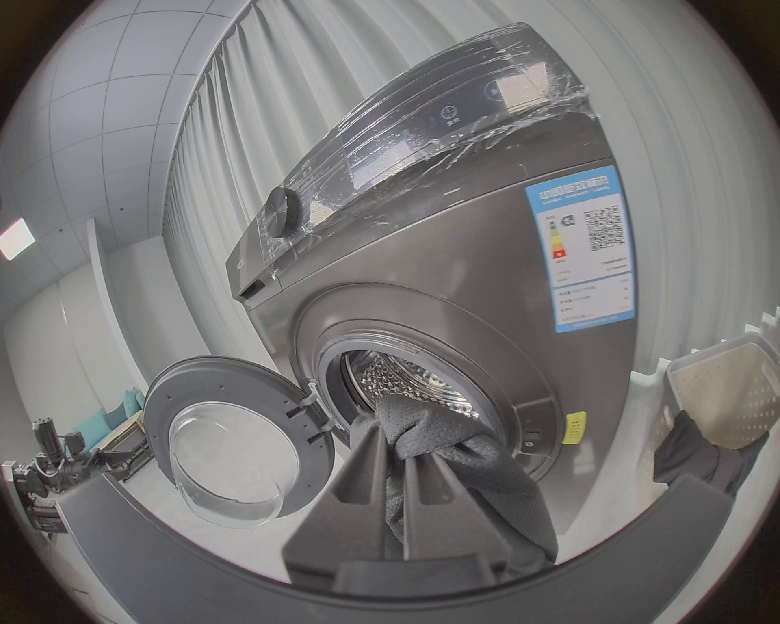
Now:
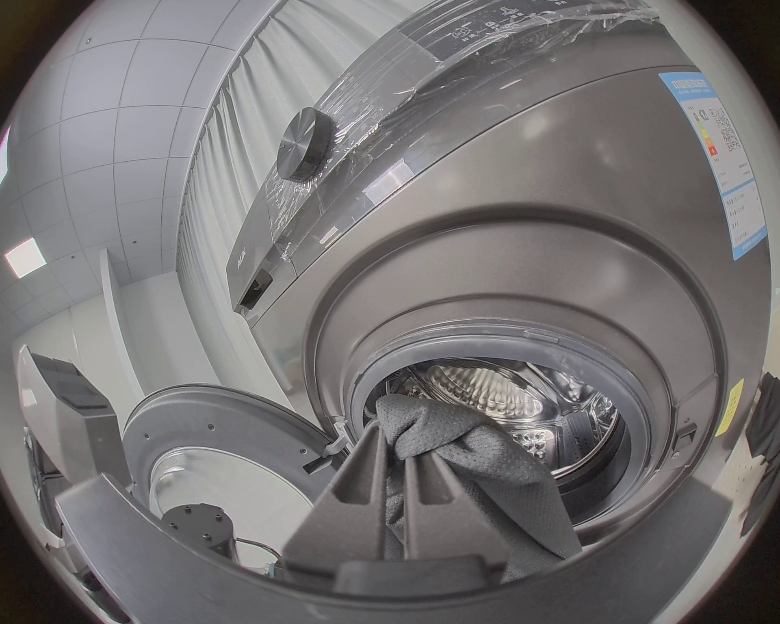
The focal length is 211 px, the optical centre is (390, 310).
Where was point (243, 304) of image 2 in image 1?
[241, 295]
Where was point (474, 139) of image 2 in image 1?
[375, 242]
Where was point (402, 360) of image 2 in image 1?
[351, 346]
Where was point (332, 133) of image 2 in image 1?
[299, 211]
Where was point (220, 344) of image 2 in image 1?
[207, 309]
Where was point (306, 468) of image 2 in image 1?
[288, 414]
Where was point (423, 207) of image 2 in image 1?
[350, 272]
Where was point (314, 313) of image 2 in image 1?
[295, 312]
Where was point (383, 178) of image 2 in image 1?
[330, 250]
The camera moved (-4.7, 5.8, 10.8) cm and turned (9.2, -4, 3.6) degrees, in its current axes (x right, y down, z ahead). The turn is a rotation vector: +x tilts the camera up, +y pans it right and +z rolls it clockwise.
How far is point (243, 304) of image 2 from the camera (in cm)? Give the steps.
Match in image 1: (241, 295)
Lens distortion: too large to triangulate
Estimated depth ~ 29.0 cm
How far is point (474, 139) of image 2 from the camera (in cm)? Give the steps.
Match in image 1: (375, 242)
Lens distortion: too large to triangulate
Estimated depth ~ 8.7 cm
